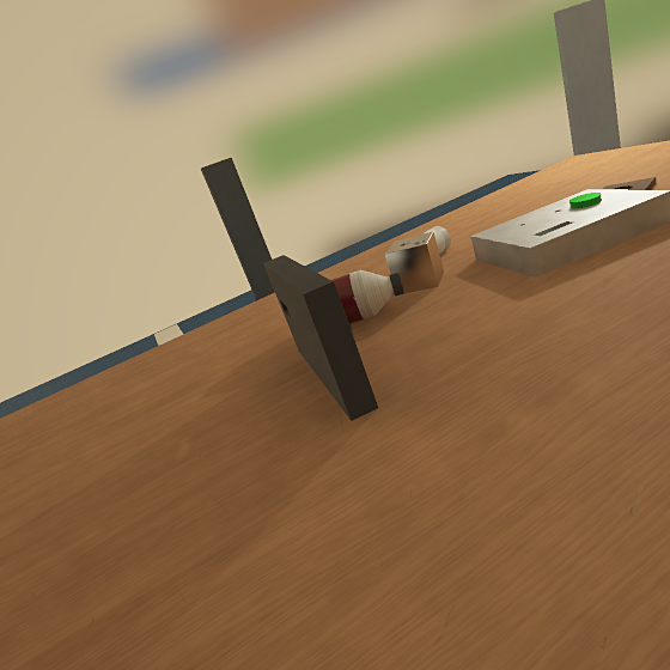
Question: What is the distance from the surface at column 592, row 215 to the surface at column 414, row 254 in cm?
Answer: 23 centimetres

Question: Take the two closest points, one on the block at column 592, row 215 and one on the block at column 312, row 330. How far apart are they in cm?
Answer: 27 centimetres

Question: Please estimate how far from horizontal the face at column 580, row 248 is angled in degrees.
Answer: 90 degrees

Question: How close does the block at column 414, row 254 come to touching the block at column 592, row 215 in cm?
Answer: 5 centimetres

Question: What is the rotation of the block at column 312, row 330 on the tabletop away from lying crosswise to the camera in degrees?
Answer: 72 degrees

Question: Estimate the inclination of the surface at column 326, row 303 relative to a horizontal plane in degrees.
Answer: 90 degrees

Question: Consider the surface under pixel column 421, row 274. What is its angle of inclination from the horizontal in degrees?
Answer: 90 degrees

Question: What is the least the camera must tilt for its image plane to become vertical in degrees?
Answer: 21 degrees

